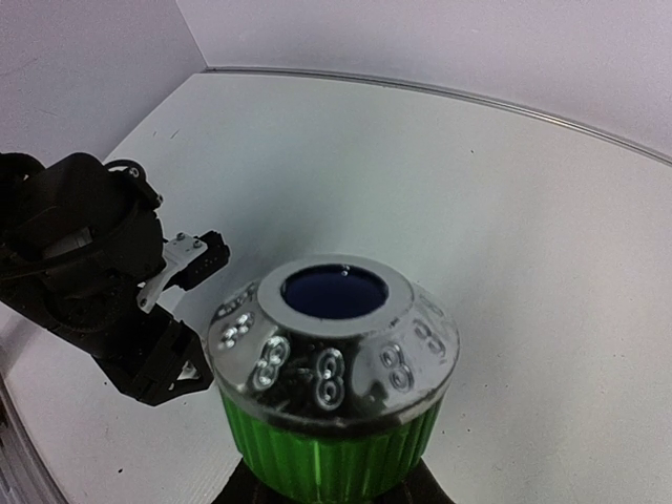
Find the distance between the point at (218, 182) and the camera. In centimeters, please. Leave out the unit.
47.4

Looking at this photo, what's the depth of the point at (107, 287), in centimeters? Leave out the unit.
15.7

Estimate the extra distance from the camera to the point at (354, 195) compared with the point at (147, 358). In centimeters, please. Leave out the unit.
18.6

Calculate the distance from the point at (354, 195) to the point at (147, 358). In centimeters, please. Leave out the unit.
27.5

